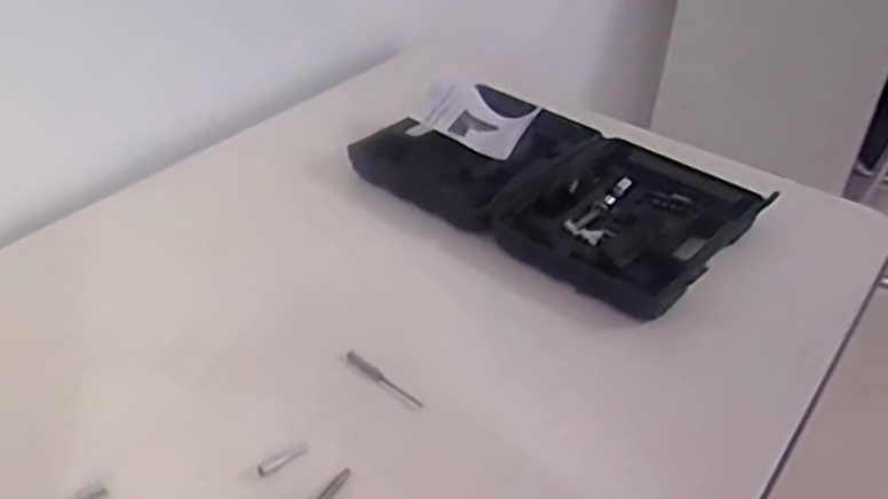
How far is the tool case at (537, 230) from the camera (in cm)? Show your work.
Edge pixels: (351, 143), (707, 270)
Actual span ≈ 35.0 cm
Apparent span = √((707 - 351)² + (270 - 143)²) = 378 px
Focal length ≈ 860 px
Depth = focal length · actual span / apparent span = 860 · 35.0 / 378 = 79.6 cm
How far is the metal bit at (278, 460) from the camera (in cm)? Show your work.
Edge pixels: (257, 473), (307, 444)
Actual span ≈ 3.7 cm
Apparent span = √((307 - 257)² + (473 - 444)²) = 58 px
Depth = focal length · actual span / apparent span = 860 · 3.7 / 58 = 54.9 cm
